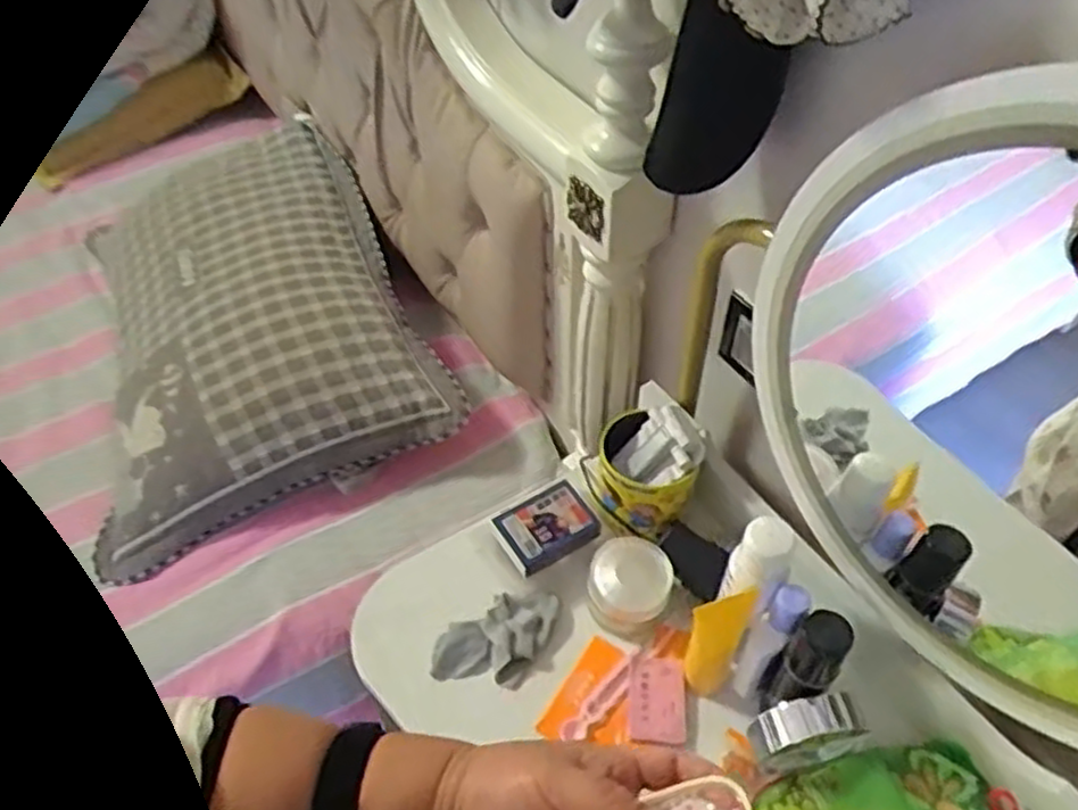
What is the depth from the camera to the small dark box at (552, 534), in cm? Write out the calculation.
Edge pixels: (503, 549), (586, 503)
Actual size across the line of sight ≈ 8.4 cm
Size in the image = sqrt((586 - 503)^2 + (549 - 503)^2) = 95 px
Focal length ≈ 820 px
Distance from the camera = focal length * actual size / size in the image = 820 * 8.4 / 95 = 72.5 cm
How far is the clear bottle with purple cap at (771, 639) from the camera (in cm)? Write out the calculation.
Edge pixels: (804, 588), (733, 690)
Actual size across the line of sight ≈ 9.4 cm
Size in the image = sqrt((804 - 733)^2 + (690 - 588)^2) = 124 px
Distance from the camera = focal length * actual size / size in the image = 820 * 9.4 / 124 = 62.2 cm
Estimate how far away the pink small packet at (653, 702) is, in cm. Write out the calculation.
Edge pixels: (657, 657), (657, 745)
Actual size across the line of sight ≈ 6.9 cm
Size in the image = 745 - 657 = 88 px
Distance from the camera = focal length * actual size / size in the image = 820 * 6.9 / 88 = 64.3 cm
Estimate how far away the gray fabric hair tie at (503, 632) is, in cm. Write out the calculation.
Edge pixels: (437, 637), (549, 637)
Actual size across the line of sight ≈ 9.5 cm
Size in the image = 549 - 437 = 112 px
Distance from the camera = focal length * actual size / size in the image = 820 * 9.5 / 112 = 69.6 cm
